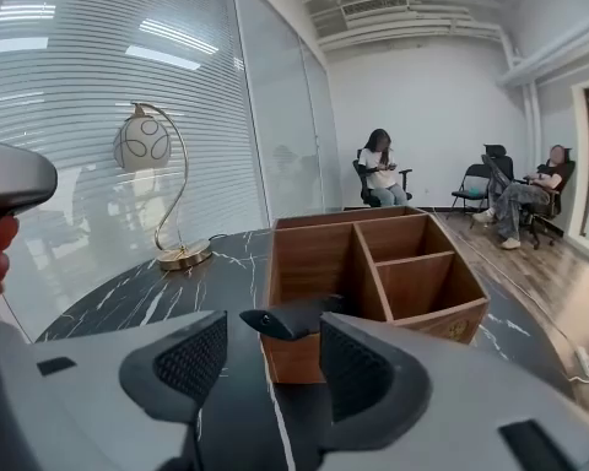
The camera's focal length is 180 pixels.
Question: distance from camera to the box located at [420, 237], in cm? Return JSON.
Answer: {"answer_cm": 20.8}

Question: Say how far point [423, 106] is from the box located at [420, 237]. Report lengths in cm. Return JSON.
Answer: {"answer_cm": 330.4}

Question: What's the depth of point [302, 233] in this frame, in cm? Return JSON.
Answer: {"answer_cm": 20.6}

